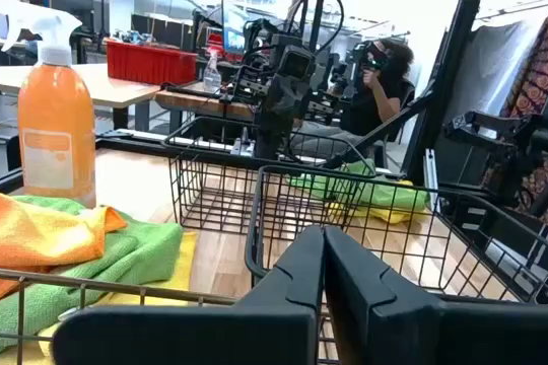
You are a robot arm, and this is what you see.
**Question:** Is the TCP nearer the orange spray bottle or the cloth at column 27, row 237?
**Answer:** cloth

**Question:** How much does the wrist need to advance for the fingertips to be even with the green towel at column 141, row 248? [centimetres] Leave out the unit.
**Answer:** 19.4

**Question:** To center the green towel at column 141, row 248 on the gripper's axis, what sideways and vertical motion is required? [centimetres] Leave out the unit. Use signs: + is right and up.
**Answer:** [-16.8, -11.9]

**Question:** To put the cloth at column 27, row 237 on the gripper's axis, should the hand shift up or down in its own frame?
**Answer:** down

